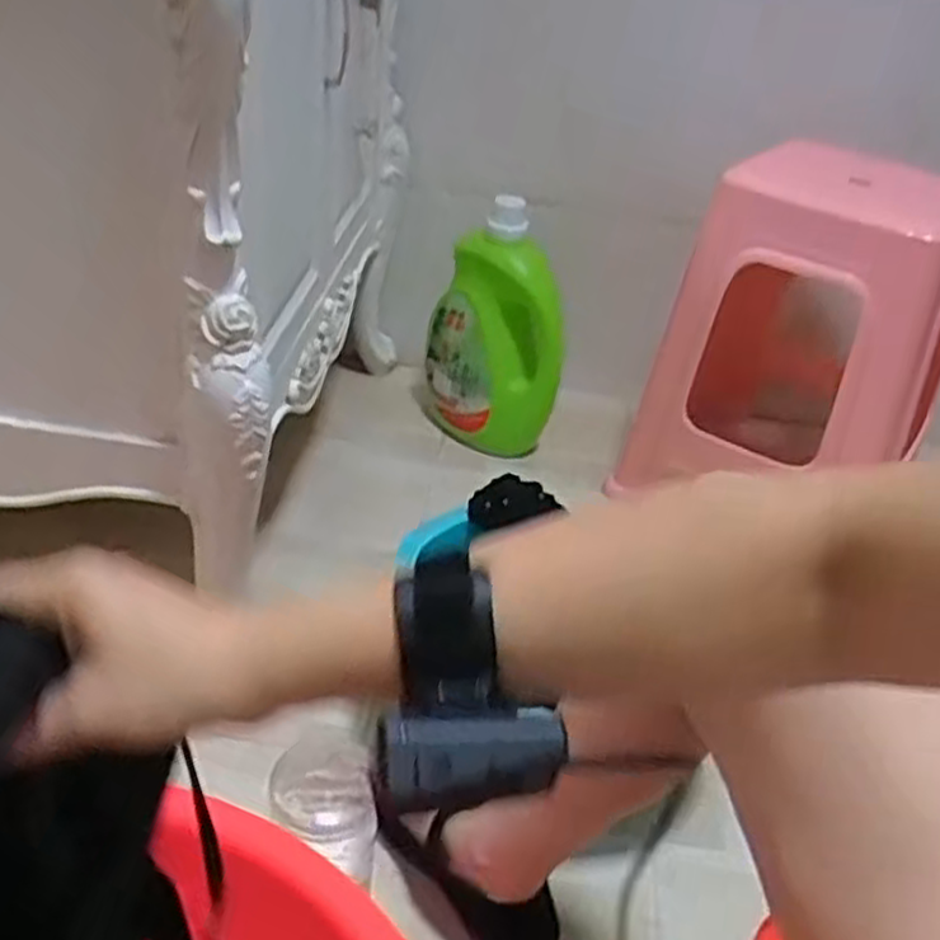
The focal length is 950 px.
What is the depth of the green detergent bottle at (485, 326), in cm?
145.0
